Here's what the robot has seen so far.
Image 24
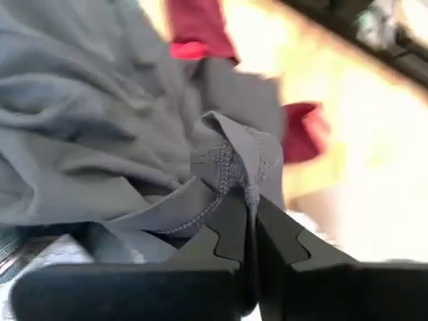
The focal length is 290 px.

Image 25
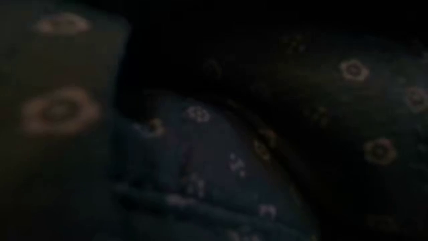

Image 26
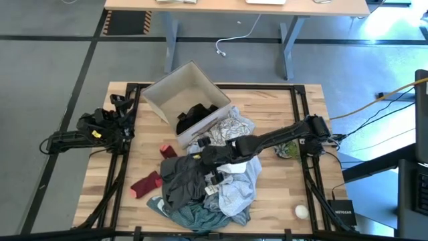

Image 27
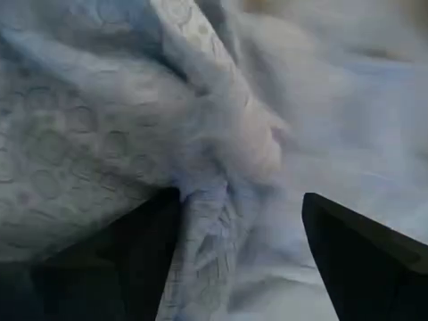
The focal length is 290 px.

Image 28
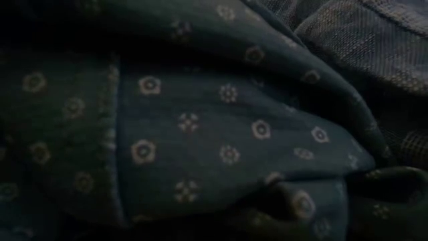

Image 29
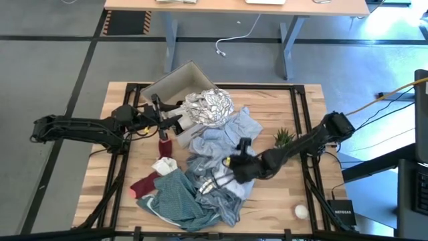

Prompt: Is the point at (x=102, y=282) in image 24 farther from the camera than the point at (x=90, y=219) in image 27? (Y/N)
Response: N

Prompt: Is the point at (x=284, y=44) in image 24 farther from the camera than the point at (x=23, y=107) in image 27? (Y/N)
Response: Y

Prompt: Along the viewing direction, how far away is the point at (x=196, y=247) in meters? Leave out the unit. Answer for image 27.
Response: 0.096

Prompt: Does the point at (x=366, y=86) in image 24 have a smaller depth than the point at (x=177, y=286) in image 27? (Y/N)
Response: N

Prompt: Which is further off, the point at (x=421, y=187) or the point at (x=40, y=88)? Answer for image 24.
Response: point at (x=40, y=88)

